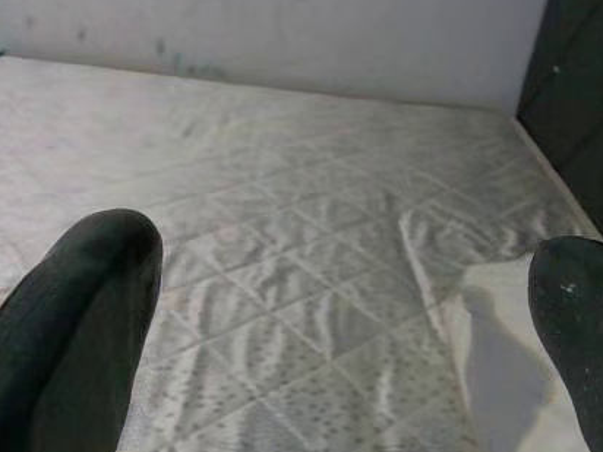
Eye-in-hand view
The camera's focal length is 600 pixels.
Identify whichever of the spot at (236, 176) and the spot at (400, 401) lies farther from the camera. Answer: The spot at (236, 176)
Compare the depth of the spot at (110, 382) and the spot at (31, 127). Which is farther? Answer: The spot at (31, 127)
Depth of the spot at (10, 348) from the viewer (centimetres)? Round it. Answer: 6 centimetres
